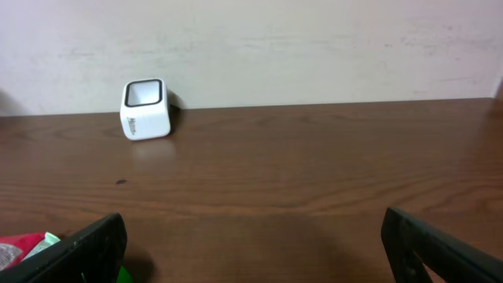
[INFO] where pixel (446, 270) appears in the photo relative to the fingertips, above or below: Below
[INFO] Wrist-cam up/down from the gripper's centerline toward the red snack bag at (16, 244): Down
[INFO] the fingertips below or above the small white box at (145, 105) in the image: Below
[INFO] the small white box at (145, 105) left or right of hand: Left
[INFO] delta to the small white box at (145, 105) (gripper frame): Left 196 mm, down 67 mm, forward 386 mm
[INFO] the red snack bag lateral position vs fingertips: Left 245 mm
